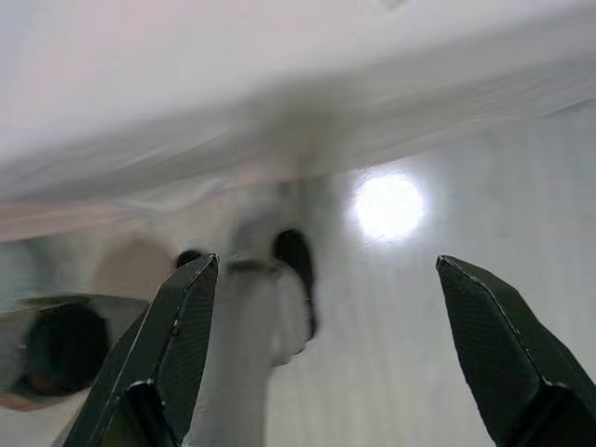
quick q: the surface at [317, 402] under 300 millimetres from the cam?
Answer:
Nope
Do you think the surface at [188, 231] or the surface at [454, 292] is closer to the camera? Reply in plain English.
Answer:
I'd say the surface at [454, 292].
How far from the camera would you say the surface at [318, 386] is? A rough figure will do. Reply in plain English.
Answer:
It's 599 millimetres away.
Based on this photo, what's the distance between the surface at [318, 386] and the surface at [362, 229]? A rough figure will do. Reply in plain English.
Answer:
Around 260 millimetres.
